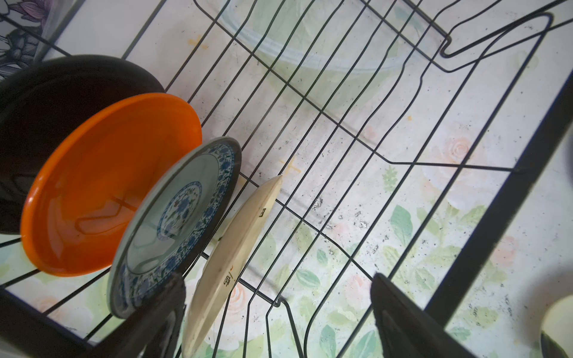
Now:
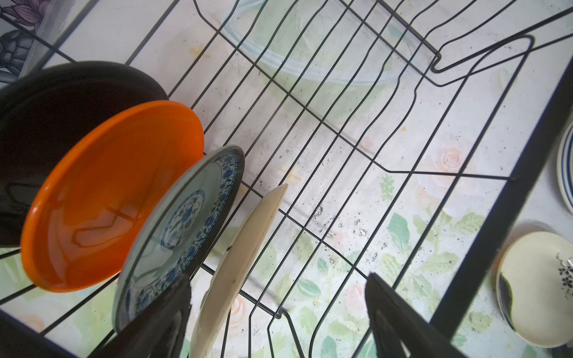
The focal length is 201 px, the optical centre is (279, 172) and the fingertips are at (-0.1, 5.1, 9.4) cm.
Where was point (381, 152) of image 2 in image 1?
[384, 143]
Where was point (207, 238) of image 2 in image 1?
[207, 228]
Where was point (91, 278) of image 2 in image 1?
[95, 263]
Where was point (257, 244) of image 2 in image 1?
[244, 234]
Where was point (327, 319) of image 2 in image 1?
[325, 308]
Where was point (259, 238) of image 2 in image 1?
[246, 229]
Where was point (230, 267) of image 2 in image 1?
[219, 257]
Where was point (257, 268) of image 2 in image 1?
[257, 258]
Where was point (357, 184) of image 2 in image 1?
[357, 176]
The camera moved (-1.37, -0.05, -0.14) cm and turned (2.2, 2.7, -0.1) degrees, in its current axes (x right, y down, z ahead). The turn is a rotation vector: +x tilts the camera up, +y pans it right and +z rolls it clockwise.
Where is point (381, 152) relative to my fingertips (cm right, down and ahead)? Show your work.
Match in image 1: (384, 143)
Lens distortion: small
With the camera's turn undone = (384, 143) rotated by (-2.2, -2.7, 0.1) degrees = (372, 152)
Shift in x = 372 - 381 = -9 px, too small to triangulate
Estimated depth: about 28.3 cm
Right of the camera: about 14.5 cm
Down from the camera: about -2.6 cm
From the fingertips = (right, down, depth) - fingertips = (14.5, -2.6, 28.3) - (-0.1, 5.1, 9.4) = (14.6, -7.7, 18.9) cm
Is that point where the fingertips would close? no
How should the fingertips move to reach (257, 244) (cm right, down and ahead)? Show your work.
Match in image 1: (244, 234)
Lens distortion: small
With the camera's turn undone = (244, 234) rotated by (-2.2, -2.7, 0.1) degrees = (234, 243)
Shift in x = 234 - 257 = -23 px
Pixels from centre = 234 - 279 = -45 px
Depth = (focal length * move right - pixels from centre * move ahead) / shift = (201 * (-1.37) - (-45) * (-0.14)) / (-23) = (-275.37 - 6.3) / (-23) = -281.67 / (-23) = 12.2 cm
Right of the camera: about -1.3 cm
Down from the camera: about 4.1 cm
From the fingertips = (right, down, depth) - fingertips = (-1.3, 4.1, 12.2) - (-0.1, 5.1, 9.4) = (-1.2, -1.0, 2.8) cm
Is that point where the fingertips would close? no
